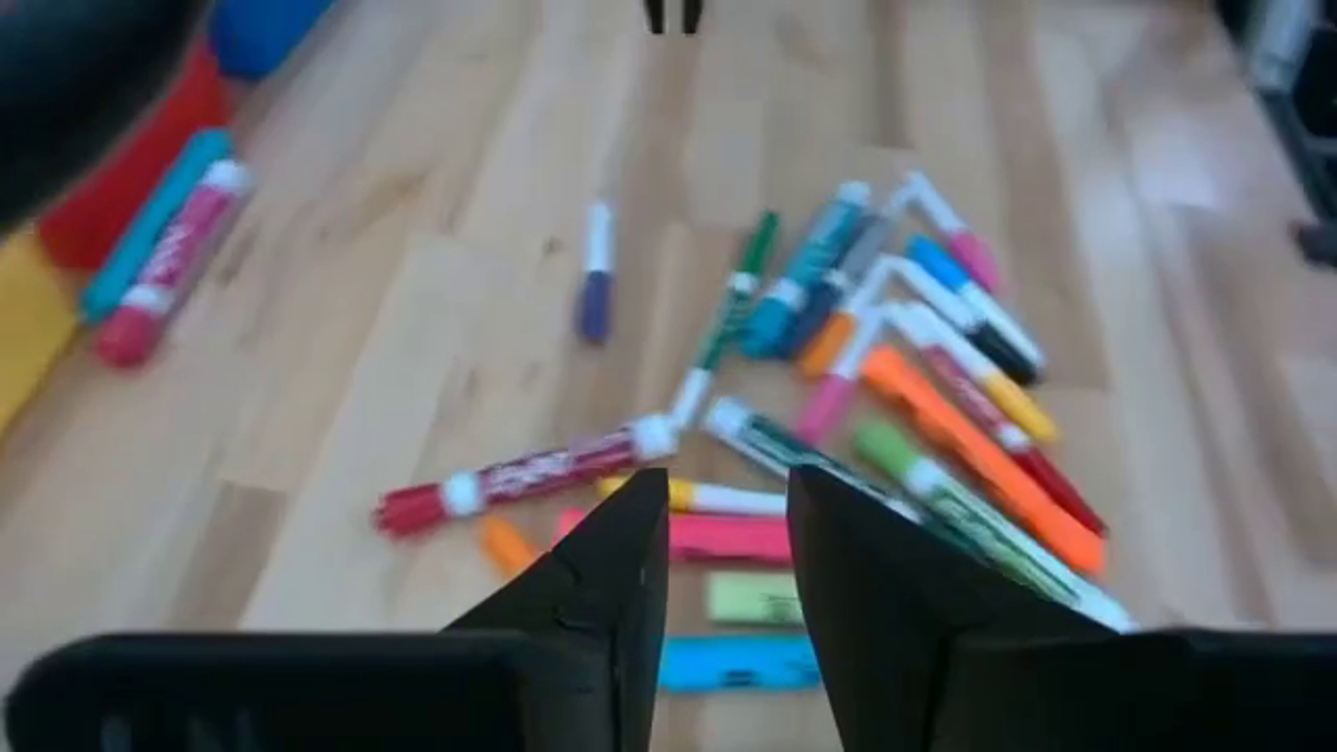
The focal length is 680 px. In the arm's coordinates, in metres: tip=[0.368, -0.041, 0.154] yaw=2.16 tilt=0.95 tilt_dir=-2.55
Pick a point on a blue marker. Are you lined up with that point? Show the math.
Blue marker: pixel (782, 303)
Going straight down, the gripper lands at: (706, 680)
Offset right in the picture ≈ 0.041 m
Offset up in the picture ≈ 0.164 m
Picture right, in the arm's axes = (cos(yaw), sin(yaw)) = (cos(2.16), sin(2.16)) = (-0.556, 0.831)
Picture up, in the arm's axes = (-sin(yaw), cos(yaw)) = (-0.831, -0.556)
Move = offset right × picture right + offset up × picture up = 0.041 × (-0.556, 0.831) + 0.164 × (-0.831, -0.556) = (-0.159, -0.057) m
Target = tip + move = (0.368, -0.041) + (-0.159, -0.057) = (0.209, -0.098) m
Length of the move = √((-0.159)² + (-0.057)²) = 0.169 m
Lined up (within 0.02 m)? 0.169 ≥ 0.02, so no
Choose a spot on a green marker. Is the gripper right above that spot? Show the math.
Green marker: pixel (744, 280)
Going straight down, the gripper lands at: (706, 680)
Offset right in the picture ≈ 0.024 m
Offset up in the picture ≈ 0.181 m
Picture right, in the arm's axes = (cos(yaw), sin(yaw)) = (cos(2.16), sin(2.16)) = (-0.556, 0.831)
Picture up, in the arm's axes = (-sin(yaw), cos(yaw)) = (-0.831, -0.556)
Move = offset right × picture right + offset up × picture up = 0.024 × (-0.556, 0.831) + 0.181 × (-0.831, -0.556) = (-0.164, -0.081) m
Target = tip + move = (0.368, -0.041) + (-0.164, -0.081) = (0.204, -0.122) m
Length of the move = √((-0.164)² + (-0.081)²) = 0.183 m
Lined up (within 0.02 m)? 0.183 ≥ 0.02, so no
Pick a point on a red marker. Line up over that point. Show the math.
Red marker: pixel (132, 333)
Going straight down, the gripper lands at: (706, 680)
Offset right in the picture ≈ -0.251 m
Offset up in the picture ≈ 0.140 m
Picture right, in the arm's axes = (cos(yaw), sin(yaw)) = (cos(2.16), sin(2.16)) = (-0.556, 0.831)
Picture up, in the arm's axes = (-sin(yaw), cos(yaw)) = (-0.831, -0.556)
Move = offset right × picture right + offset up × picture up = -0.251 × (-0.556, 0.831) + 0.140 × (-0.831, -0.556) = (0.023, -0.286) m
Target = tip + move = (0.368, -0.041) + (0.023, -0.286) = (0.391, -0.327) m
Length of the move = √(0.023² + (-0.286)²) = 0.287 m
Lined up to begin with (within 0.02 m)? 0.287 ≥ 0.02, so no
